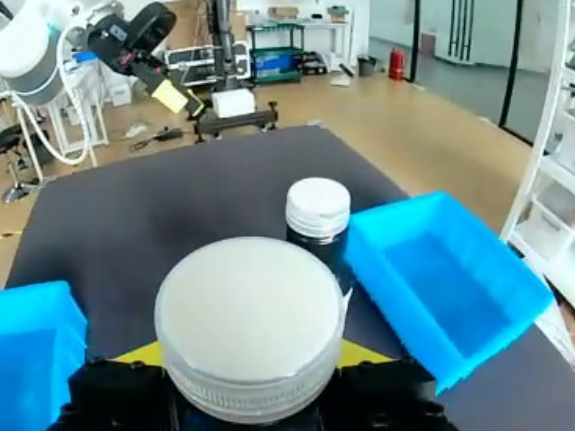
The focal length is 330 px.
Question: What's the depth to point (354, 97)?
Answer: roughly 3.45 meters

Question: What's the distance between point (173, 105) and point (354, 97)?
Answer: roughly 3.42 meters

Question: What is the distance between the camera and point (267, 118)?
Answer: roughly 2.55 meters

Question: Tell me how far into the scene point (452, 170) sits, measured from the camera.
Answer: roughly 2.23 meters

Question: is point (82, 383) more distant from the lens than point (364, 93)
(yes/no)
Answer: no

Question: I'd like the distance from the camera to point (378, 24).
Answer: roughly 4.37 meters

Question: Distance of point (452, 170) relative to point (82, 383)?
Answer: roughly 2.54 meters

